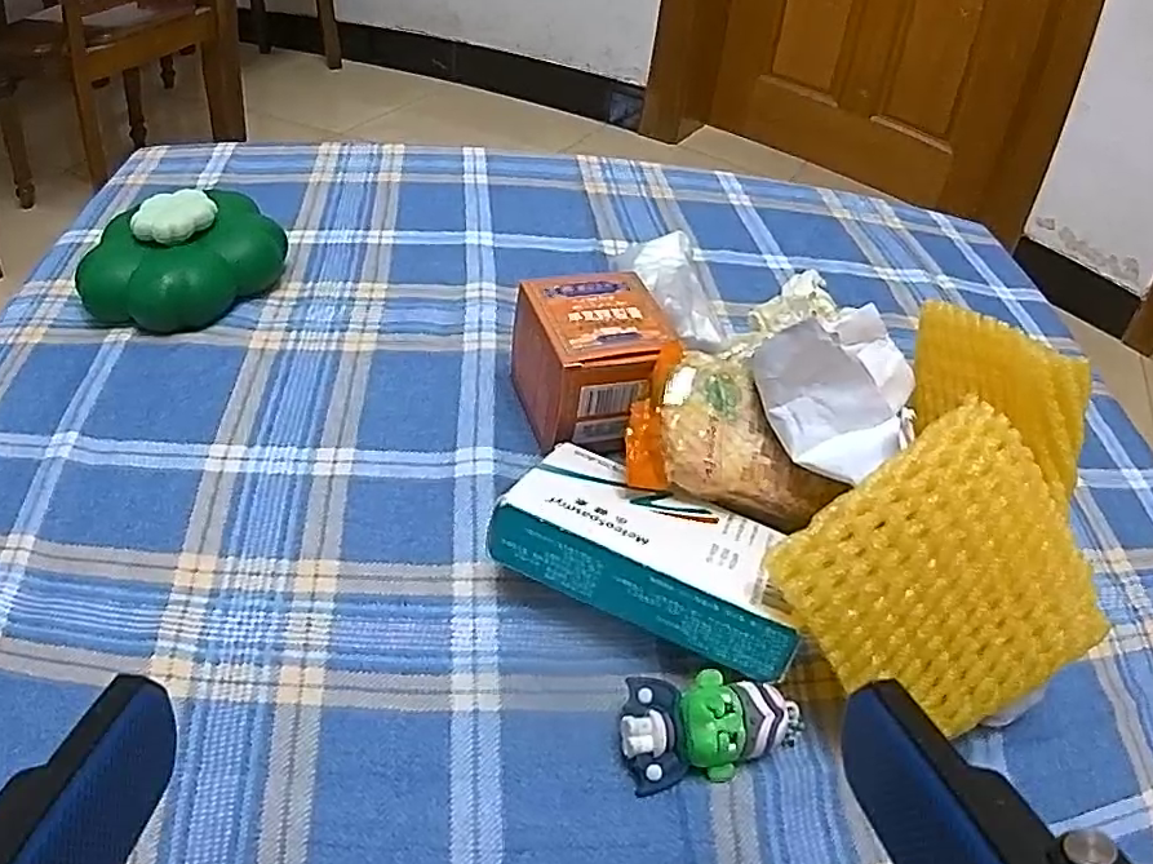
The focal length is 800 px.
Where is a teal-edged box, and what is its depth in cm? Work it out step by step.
Location: (669, 565)
Opposite edges: (504, 494), (792, 618)
Size in the image = sqrt((792 - 504)**2 + (618 - 494)**2) = 314 px
Real size ~ 8.4 cm
Depth = focal length * real size / size in the image = 800 * 8.4 / 314 = 21.4 cm
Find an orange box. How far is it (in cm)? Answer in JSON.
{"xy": [590, 337], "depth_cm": 24.9}
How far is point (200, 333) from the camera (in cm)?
30.8
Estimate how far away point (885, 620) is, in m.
0.181
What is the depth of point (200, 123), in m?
1.853
